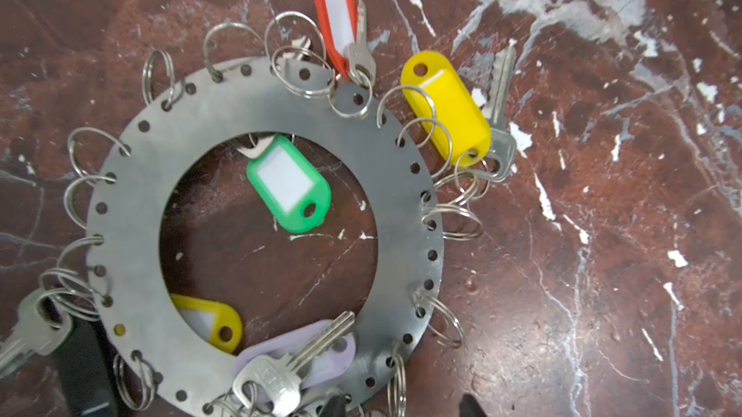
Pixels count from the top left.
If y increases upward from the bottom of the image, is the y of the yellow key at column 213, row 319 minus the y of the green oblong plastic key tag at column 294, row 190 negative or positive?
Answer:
negative
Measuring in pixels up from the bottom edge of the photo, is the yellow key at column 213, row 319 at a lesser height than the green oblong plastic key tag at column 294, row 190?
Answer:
yes
